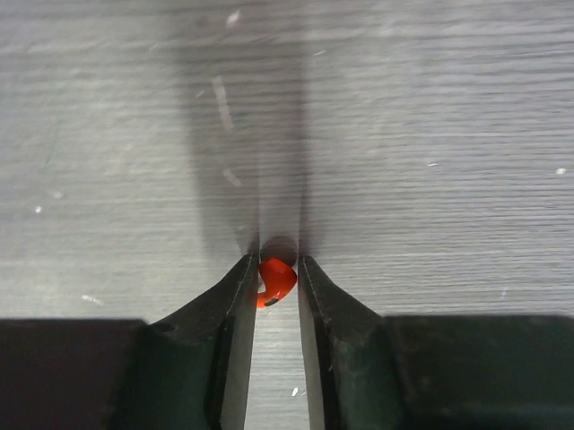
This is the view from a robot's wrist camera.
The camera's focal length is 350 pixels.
**hmm, the tiny white fleck @ (231,20)... left of my hand or right?**
To reach the tiny white fleck @ (231,20), the hand has to go left.

**What is the forward (approach-axis) distance from the jaw tips to the tiny white fleck @ (231,20)? Report lengths in m.**
The approach depth from the fingertips to the tiny white fleck @ (231,20) is about 0.024 metres.

**What is the distance that the fingertips are from the orange earbud? Report lengths in m.**
Straight-line range from the fingertips to the orange earbud: 0.008 metres.

